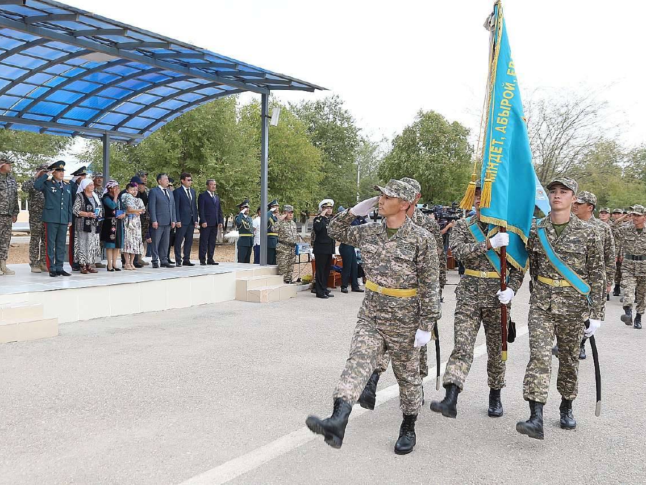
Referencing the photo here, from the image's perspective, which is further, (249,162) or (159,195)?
(249,162)

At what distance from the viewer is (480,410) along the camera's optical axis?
5303 millimetres

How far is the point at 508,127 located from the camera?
18.0 feet

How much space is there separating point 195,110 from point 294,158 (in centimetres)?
894

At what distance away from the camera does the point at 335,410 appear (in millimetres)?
3845

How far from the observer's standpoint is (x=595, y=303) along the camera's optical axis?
483 cm

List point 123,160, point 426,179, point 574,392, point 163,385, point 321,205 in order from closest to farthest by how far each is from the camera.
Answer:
point 574,392 < point 163,385 < point 321,205 < point 123,160 < point 426,179

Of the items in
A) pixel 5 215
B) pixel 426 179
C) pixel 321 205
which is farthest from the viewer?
pixel 426 179

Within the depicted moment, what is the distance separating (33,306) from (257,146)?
86.2ft

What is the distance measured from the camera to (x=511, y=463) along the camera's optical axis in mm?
4113

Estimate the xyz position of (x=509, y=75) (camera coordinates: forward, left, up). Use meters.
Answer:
(5.54, -1.79, 1.60)

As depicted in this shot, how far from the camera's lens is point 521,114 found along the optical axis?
219 inches

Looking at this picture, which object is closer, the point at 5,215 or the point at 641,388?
the point at 641,388

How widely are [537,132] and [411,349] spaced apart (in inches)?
1037

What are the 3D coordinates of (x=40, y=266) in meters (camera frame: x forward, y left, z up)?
(11.41, 5.49, -0.47)

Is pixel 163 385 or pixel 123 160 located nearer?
pixel 163 385

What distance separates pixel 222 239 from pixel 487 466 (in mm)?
30197

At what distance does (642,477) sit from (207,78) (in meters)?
10.2

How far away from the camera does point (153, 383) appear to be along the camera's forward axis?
595 centimetres

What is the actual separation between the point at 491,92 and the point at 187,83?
8.55 m

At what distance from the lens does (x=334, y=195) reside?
47.8 m

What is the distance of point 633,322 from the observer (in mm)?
10531

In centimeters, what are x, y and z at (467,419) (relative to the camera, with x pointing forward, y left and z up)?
(504, -126, -154)
